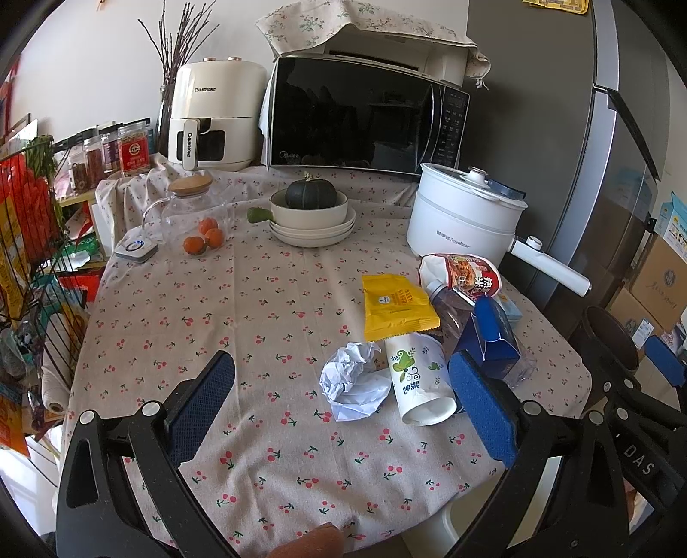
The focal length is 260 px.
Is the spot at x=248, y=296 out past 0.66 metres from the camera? nope
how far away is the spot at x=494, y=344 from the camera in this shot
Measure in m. 0.181 metres
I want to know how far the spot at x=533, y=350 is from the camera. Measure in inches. 13.0 inches
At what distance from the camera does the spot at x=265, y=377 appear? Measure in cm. 26.6 centimetres
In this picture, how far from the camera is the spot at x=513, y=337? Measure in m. 0.190 metres
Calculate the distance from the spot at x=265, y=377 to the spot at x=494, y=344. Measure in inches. 9.0 inches
